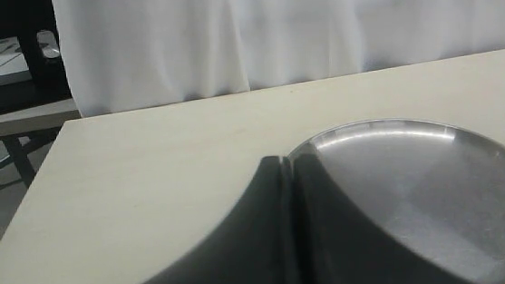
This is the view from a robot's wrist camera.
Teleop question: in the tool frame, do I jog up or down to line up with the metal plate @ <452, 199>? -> Down
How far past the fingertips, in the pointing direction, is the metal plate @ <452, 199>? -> 25.2 cm
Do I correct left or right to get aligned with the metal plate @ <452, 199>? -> Right
